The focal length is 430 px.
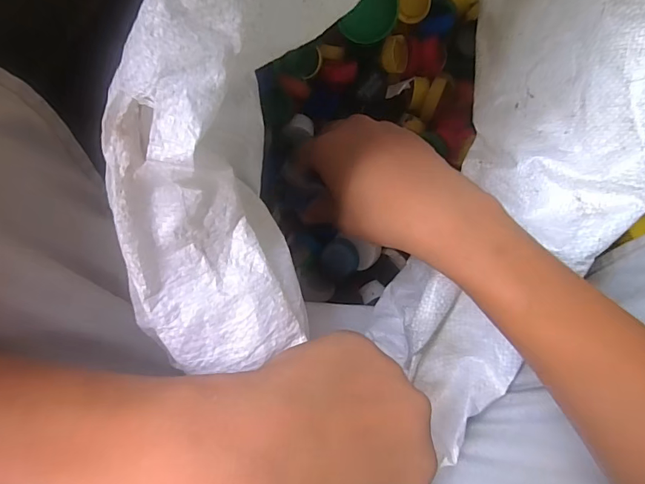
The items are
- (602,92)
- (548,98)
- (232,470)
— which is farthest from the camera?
(548,98)

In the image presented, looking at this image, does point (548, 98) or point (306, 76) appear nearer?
point (548, 98)

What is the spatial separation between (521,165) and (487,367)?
0.426 feet

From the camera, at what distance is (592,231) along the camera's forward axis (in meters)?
0.242

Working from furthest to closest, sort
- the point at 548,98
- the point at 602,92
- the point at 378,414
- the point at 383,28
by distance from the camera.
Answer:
the point at 383,28 → the point at 548,98 → the point at 602,92 → the point at 378,414

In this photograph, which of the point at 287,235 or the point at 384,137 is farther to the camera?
the point at 287,235

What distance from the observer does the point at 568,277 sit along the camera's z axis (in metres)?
0.220

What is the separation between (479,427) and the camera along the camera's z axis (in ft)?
0.899

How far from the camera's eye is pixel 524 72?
298 millimetres

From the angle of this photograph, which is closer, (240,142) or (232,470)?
(232,470)

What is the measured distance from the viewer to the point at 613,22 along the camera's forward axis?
234mm

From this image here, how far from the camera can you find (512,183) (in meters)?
0.273

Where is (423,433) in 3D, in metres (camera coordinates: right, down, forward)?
(0.041, 0.078, 0.175)

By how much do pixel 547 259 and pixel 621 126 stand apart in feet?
0.293

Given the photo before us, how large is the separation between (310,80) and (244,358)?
253 millimetres

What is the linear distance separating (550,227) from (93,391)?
252 mm

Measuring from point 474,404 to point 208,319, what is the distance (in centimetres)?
17.2

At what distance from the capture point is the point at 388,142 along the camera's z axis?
0.248m

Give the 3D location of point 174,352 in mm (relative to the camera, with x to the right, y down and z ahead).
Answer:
(-64, 48, 185)

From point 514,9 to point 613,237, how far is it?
0.178 meters

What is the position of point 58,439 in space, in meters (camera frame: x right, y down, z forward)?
(-0.089, 0.066, 0.145)

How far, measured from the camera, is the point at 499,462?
274 mm

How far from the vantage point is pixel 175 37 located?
0.415 feet
